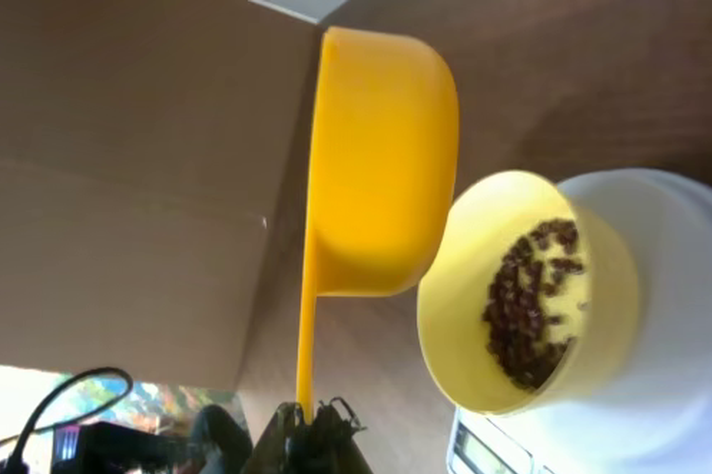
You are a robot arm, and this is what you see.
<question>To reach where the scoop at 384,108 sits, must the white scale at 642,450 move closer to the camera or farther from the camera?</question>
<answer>Closer.</answer>
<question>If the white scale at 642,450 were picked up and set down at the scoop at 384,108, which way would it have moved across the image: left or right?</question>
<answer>Left.</answer>
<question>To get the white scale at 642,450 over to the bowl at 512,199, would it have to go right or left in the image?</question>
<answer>Left.</answer>
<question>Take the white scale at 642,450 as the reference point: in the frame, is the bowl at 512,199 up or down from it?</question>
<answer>Up.</answer>
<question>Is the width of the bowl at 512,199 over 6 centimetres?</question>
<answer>Yep.</answer>
